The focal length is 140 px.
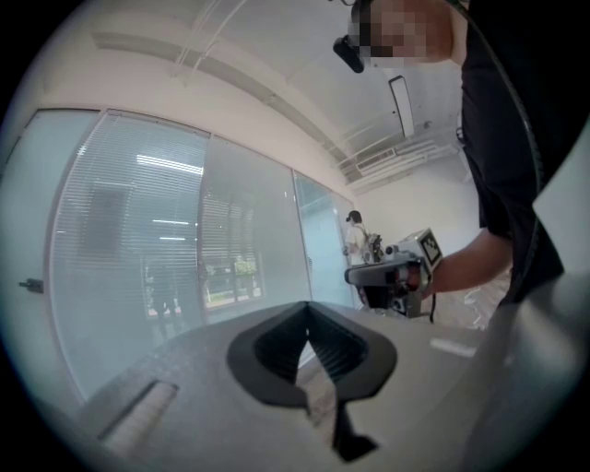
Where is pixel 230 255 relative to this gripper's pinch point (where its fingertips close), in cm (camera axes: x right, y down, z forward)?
(-48.7, 10.4, 79.5)

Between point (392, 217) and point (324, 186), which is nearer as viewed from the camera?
point (324, 186)

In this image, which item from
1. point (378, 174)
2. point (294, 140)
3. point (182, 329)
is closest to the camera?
point (182, 329)

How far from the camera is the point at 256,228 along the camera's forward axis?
1109 millimetres

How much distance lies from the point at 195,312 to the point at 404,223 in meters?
3.287

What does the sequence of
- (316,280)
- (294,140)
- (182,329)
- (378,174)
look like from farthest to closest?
(378,174), (294,140), (316,280), (182,329)

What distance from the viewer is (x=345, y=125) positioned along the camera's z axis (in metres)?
2.003

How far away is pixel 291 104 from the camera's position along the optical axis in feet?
5.297

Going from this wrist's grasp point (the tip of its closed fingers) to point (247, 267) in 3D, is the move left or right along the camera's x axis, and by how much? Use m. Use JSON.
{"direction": "left", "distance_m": 0.386}

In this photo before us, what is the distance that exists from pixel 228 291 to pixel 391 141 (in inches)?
137.13

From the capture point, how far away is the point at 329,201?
2104 mm

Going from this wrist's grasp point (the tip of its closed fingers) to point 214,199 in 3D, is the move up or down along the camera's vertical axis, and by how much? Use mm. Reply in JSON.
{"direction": "up", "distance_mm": 299}

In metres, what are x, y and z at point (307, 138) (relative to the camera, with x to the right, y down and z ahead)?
(0.149, -1.675, 2.186)

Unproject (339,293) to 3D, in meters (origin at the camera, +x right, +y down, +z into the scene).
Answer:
(0.533, 0.792, 1.704)

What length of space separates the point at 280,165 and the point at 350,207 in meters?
1.756

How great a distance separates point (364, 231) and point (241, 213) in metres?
1.371

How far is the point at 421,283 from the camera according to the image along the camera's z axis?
17.8 cm

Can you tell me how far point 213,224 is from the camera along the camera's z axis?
34.31 inches

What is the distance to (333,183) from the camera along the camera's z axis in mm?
2397

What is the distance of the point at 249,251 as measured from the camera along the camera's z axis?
40.10 inches

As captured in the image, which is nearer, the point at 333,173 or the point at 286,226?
the point at 286,226

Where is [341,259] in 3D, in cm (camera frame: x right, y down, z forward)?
(61.3, 37.9, 194.3)

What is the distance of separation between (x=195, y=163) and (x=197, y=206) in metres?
0.362

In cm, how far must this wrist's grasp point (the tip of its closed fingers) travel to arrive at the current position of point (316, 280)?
142.7

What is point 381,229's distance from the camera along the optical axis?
2702mm

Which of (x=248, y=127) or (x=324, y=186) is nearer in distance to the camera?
(x=248, y=127)

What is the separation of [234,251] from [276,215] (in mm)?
520
